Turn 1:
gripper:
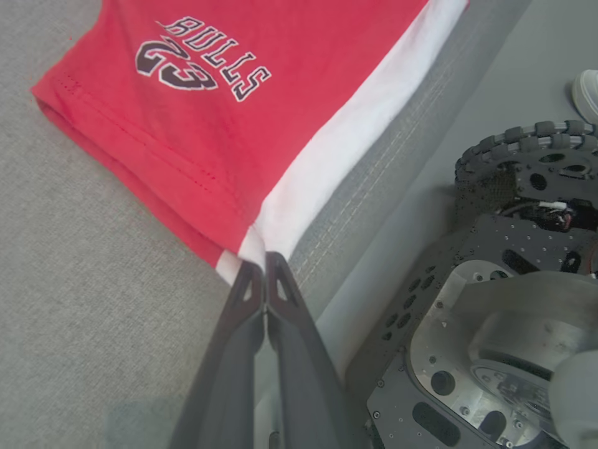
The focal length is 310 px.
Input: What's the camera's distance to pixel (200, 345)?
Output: about 139 millimetres
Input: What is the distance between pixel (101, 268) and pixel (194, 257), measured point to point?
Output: about 42 millimetres
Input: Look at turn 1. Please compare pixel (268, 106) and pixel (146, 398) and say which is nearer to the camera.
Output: pixel (146, 398)
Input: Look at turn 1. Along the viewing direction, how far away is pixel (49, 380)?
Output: about 122 millimetres
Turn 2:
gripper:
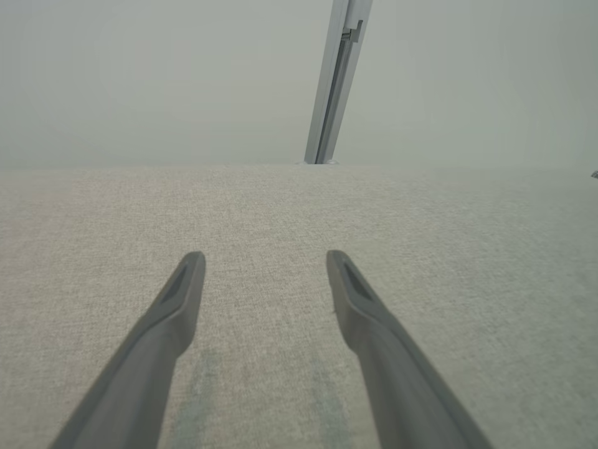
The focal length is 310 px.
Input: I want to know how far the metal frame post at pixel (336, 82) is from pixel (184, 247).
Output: about 502 millimetres
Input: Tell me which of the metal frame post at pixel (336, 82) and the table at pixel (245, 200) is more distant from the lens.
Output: the metal frame post
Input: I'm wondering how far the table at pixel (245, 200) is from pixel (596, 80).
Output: about 982 millimetres
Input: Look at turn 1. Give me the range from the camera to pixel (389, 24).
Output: about 173 millimetres
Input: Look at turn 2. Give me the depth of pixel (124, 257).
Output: about 170 millimetres
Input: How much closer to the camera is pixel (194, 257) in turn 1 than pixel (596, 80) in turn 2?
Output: 618 millimetres
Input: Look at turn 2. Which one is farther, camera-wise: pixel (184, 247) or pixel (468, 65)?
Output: pixel (468, 65)
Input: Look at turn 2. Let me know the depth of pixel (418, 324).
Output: about 164 millimetres
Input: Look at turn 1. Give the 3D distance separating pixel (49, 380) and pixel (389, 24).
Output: about 246 millimetres
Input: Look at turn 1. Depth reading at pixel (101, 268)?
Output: about 135 millimetres
